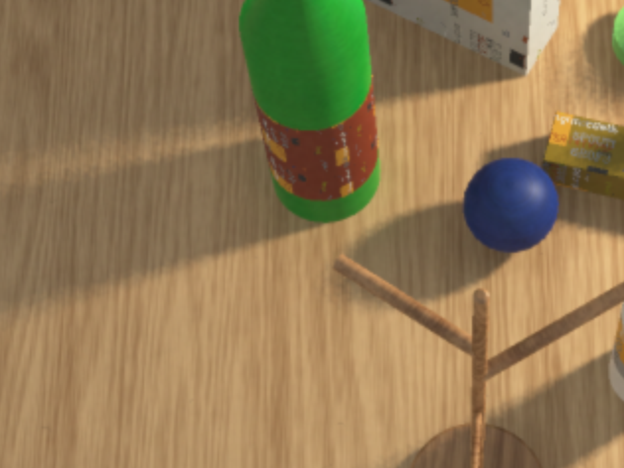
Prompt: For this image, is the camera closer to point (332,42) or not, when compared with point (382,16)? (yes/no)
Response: yes

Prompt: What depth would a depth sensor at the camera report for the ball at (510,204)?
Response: 4.3 ft

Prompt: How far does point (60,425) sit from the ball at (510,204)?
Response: 1.3 ft

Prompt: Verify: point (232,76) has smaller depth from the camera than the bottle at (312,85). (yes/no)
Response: no

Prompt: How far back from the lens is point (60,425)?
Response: 4.4 ft

